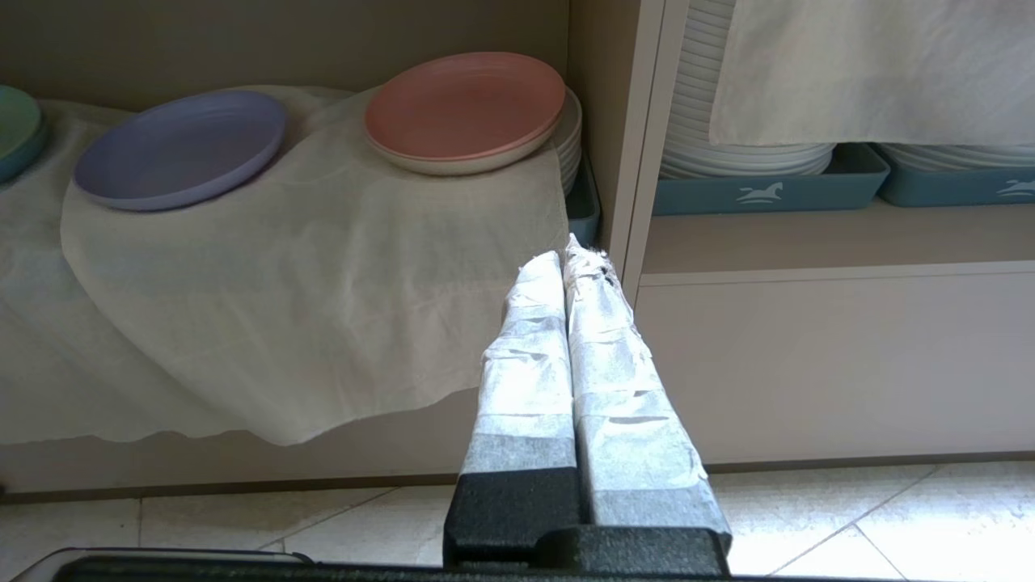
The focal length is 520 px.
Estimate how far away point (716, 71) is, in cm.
43.4
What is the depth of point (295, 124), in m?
0.530
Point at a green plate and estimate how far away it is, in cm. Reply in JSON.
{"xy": [19, 110], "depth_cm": 54.4}
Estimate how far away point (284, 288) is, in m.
0.456
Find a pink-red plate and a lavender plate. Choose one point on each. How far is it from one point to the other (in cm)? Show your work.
Pink-red plate: at (472, 103), depth ≈ 53.0 cm
Lavender plate: at (188, 148), depth ≈ 51.8 cm
Difference across the image ≈ 29.1 cm
Depth difference = 53.0 - 51.8 = 1.2 cm
Distance = √(difference across the image² + depth difference²) = √(29.1² + 1.2²) = 29.1 cm
